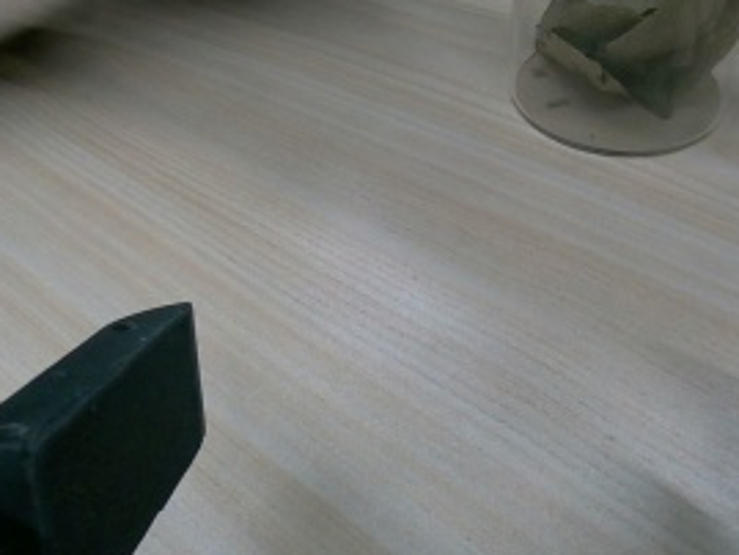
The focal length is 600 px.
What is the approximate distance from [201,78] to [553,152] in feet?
0.397

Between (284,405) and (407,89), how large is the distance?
0.111m

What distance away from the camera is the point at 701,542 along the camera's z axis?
0.100 m

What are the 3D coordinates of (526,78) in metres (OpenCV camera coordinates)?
(0.045, -0.057, 0.168)

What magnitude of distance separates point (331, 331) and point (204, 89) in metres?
0.110

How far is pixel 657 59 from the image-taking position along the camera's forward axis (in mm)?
143

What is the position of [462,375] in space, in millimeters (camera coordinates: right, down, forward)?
(20, 21, 127)

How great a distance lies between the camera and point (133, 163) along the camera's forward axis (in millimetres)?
185

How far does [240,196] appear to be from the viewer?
170 millimetres

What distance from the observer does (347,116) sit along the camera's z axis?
0.186 meters

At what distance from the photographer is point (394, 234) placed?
153 millimetres

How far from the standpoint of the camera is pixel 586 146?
0.163 m

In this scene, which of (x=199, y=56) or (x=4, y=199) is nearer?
(x=4, y=199)

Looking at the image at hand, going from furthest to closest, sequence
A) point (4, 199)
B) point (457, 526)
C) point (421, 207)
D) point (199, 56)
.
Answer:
point (199, 56), point (4, 199), point (421, 207), point (457, 526)

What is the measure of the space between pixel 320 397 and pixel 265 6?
16.9 centimetres

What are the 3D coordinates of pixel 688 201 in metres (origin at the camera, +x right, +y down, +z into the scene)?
(0.082, -0.020, 0.147)

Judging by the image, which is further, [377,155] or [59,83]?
[59,83]

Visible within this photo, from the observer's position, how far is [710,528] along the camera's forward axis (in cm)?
10.1

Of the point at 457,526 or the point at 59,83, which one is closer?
the point at 457,526

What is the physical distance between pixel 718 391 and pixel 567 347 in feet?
0.103

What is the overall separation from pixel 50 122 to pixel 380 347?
0.468 feet

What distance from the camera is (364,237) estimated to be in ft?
0.506

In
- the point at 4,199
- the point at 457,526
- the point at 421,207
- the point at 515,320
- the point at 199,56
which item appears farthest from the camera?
the point at 199,56
